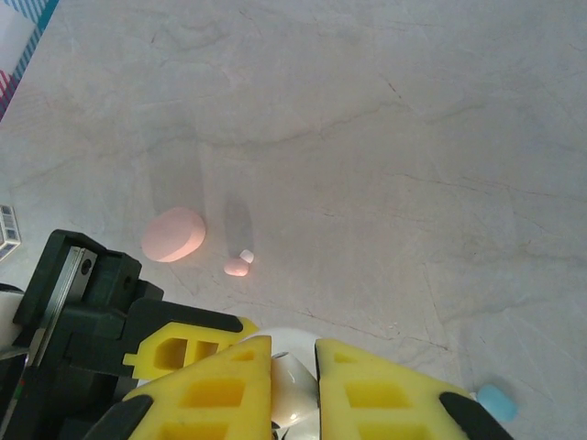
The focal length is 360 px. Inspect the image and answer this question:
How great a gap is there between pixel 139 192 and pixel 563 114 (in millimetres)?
369

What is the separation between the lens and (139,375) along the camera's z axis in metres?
0.115

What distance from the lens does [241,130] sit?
0.341m

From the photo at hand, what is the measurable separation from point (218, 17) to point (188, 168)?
0.556ft

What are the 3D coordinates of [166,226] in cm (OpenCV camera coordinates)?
(-10.9, 0.5, 32.0)

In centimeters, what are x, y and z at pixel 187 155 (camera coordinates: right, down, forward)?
(-10.2, -6.6, 36.0)

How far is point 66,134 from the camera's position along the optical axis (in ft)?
1.456

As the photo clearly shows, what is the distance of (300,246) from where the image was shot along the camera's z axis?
0.294 m

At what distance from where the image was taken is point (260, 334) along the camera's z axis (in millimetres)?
117

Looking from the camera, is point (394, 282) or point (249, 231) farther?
point (249, 231)

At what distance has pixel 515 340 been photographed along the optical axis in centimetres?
22.5

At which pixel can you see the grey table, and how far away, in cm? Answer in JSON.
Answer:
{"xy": [413, 137], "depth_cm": 27.6}

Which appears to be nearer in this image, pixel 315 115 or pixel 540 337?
pixel 540 337

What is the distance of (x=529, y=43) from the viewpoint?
0.257m

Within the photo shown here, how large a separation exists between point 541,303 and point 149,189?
0.347 meters

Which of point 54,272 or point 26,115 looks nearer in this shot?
point 54,272

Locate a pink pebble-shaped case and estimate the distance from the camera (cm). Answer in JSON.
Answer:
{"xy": [173, 234], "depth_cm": 31.6}

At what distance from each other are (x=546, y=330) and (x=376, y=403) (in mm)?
208

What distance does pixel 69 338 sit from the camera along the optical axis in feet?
0.377
